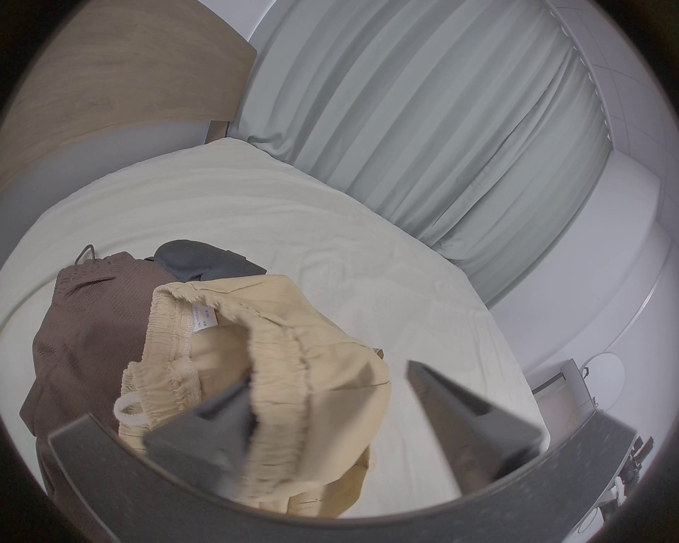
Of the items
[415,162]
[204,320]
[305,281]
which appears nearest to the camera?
[204,320]

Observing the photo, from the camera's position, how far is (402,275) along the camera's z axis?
60.2 cm

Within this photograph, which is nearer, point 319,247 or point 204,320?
point 204,320

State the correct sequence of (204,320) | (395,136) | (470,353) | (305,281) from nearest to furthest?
(204,320) → (305,281) → (470,353) → (395,136)

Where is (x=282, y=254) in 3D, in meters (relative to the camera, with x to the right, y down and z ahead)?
(-0.115, -0.036, 0.358)

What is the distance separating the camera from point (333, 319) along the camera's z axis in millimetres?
314

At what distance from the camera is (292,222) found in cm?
46.3

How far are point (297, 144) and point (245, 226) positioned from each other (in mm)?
767

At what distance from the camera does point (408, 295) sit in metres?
0.523

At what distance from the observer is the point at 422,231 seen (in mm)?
1215

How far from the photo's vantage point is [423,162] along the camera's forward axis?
2.969 ft

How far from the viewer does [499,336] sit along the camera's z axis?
0.841m

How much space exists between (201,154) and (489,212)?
5.466 ft

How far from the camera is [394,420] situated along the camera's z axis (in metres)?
0.226

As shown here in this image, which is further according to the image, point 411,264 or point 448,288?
point 448,288

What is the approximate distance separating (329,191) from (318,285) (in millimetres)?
681

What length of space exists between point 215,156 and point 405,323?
799 millimetres

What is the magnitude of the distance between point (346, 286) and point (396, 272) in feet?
0.867

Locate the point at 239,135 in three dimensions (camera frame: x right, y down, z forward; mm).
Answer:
(-502, -683, 716)

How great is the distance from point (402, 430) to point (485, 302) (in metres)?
2.078

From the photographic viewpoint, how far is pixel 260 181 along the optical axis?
53.3 cm

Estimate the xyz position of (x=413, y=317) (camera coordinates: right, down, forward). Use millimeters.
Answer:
(196, 120, 453)

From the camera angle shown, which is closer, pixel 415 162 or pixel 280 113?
pixel 280 113
